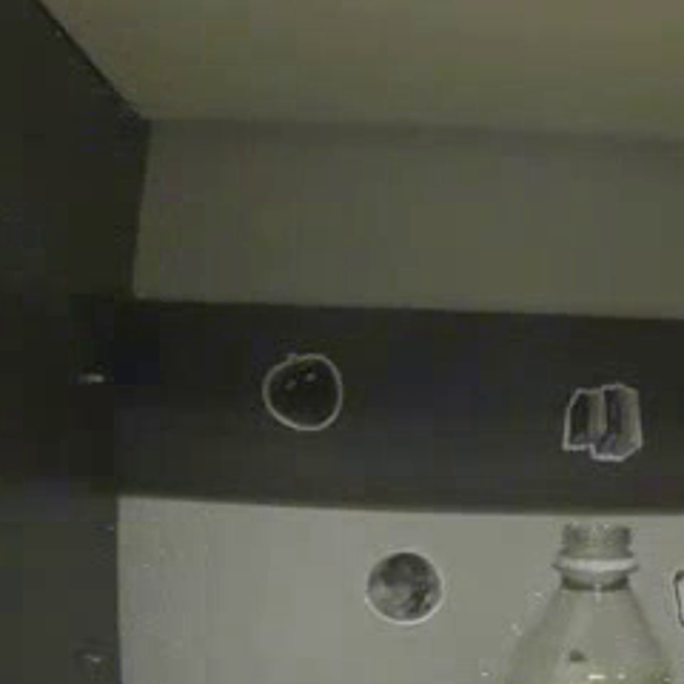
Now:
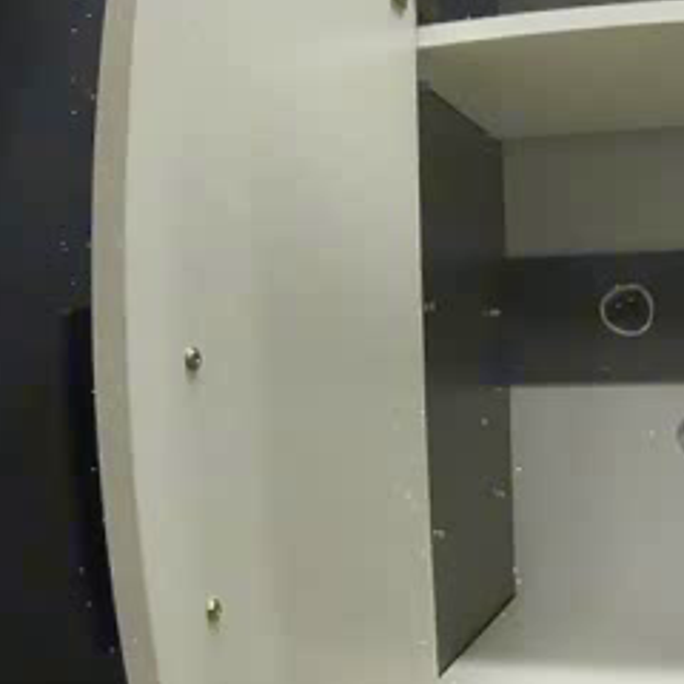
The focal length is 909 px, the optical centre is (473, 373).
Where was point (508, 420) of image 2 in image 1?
[115, 546]
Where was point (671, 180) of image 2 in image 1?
[388, 202]
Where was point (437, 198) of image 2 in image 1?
out of view
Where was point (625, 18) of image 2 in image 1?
out of view
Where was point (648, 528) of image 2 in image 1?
out of view
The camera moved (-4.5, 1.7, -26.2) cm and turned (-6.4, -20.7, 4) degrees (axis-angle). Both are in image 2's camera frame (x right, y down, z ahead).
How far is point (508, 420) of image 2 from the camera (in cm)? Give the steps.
Same point in image 1: (115, 546)
Lens distortion: too large to triangulate
Depth ≈ 76.9 cm
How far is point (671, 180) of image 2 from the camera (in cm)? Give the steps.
Same point in image 1: (388, 202)
Lens distortion: too large to triangulate
Depth ≈ 72.9 cm
